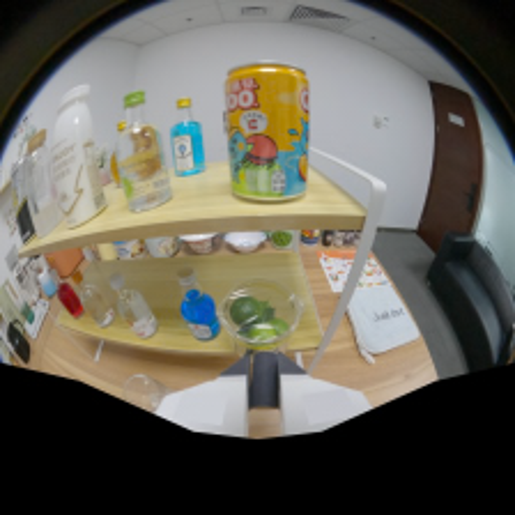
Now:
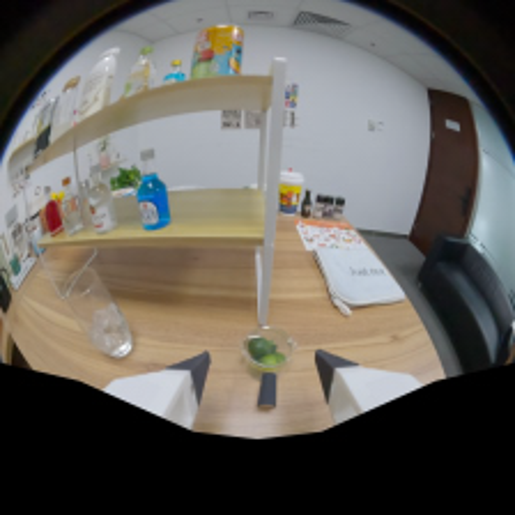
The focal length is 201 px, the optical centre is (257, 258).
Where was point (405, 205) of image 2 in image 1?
[412, 200]
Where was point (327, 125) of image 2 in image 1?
[333, 123]
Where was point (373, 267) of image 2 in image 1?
[394, 308]
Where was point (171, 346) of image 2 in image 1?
hidden
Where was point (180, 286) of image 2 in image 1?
hidden
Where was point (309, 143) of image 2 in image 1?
[315, 143]
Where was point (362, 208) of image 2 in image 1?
hidden
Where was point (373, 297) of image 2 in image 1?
[393, 343]
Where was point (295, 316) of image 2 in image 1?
[329, 370]
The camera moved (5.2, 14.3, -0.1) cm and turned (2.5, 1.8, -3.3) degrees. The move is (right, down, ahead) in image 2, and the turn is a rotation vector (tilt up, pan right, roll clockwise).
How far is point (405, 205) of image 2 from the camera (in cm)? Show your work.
Same point in image 1: (412, 200)
Lens distortion: too large to triangulate
Estimated depth ~ 205.6 cm
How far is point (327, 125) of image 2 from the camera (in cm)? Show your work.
Same point in image 1: (333, 123)
Lens distortion: too large to triangulate
Estimated depth ~ 159.0 cm
